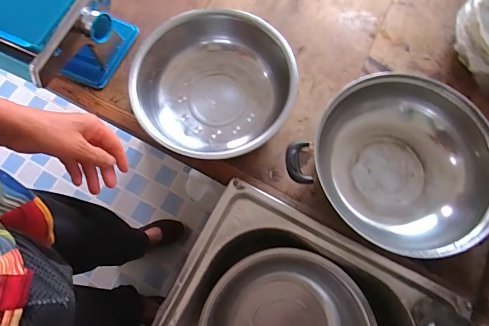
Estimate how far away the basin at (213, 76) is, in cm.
54.9
